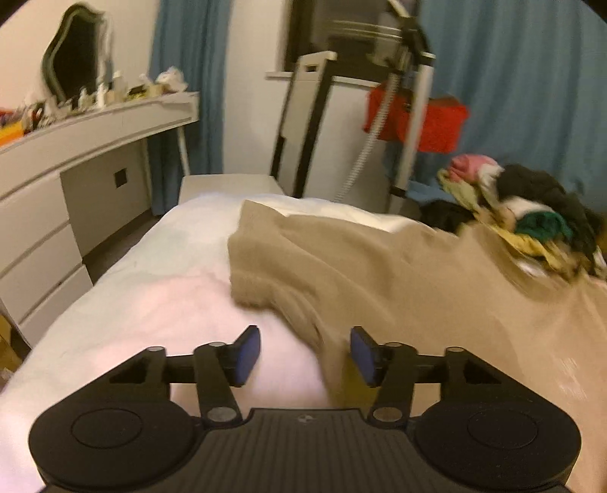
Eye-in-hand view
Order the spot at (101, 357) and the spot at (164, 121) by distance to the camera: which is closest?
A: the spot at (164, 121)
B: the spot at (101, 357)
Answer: B
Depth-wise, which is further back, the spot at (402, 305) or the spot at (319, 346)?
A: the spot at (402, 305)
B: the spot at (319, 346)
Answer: A
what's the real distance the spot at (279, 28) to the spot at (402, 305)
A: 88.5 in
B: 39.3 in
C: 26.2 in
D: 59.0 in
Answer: D
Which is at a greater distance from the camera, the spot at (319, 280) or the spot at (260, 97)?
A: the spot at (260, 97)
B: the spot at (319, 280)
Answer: A
